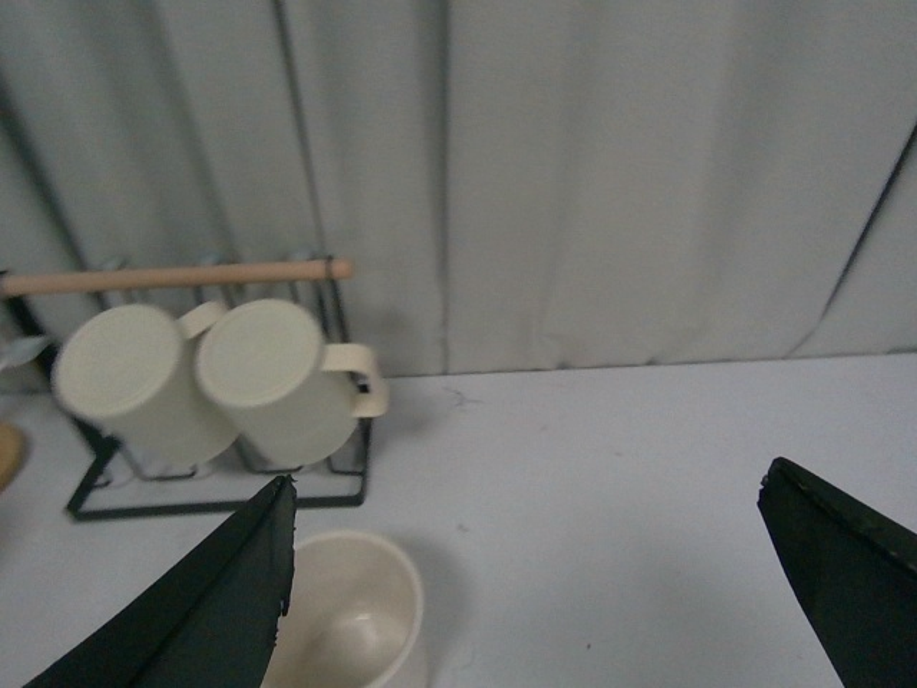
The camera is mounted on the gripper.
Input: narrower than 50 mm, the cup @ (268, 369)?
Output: no
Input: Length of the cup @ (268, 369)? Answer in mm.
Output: Physically, the cup @ (268, 369) is about 115 mm in length.
